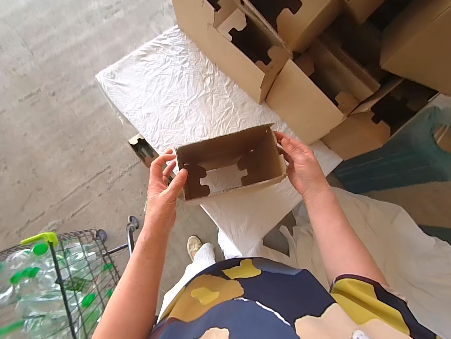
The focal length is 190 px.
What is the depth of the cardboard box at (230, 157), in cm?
53.0
